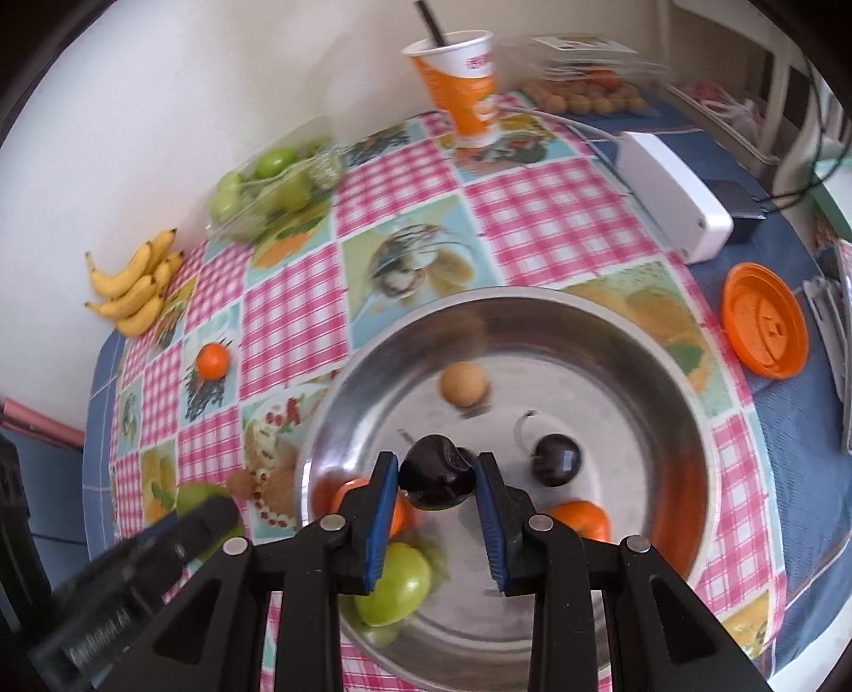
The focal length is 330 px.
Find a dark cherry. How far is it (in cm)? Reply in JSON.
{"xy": [437, 471], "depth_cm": 10.9}
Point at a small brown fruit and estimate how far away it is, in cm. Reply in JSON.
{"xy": [464, 385], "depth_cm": 17.8}
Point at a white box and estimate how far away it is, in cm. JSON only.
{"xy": [674, 197], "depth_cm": 15.6}
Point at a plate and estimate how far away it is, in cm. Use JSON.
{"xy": [666, 426], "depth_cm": 13.9}
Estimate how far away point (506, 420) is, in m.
0.185
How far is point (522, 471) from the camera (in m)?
0.173
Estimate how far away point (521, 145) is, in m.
0.255
